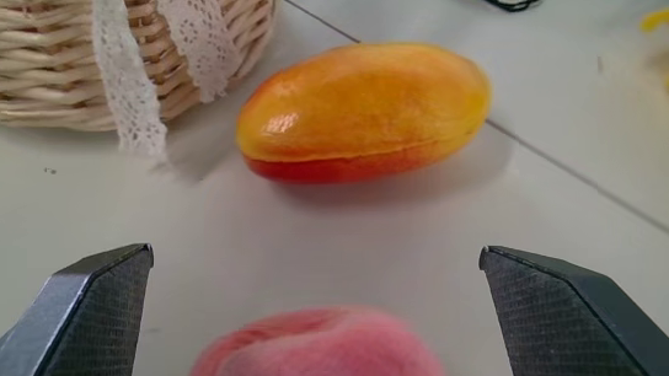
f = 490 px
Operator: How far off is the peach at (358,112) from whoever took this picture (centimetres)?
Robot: 19 cm
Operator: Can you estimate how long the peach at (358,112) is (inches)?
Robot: 4 in
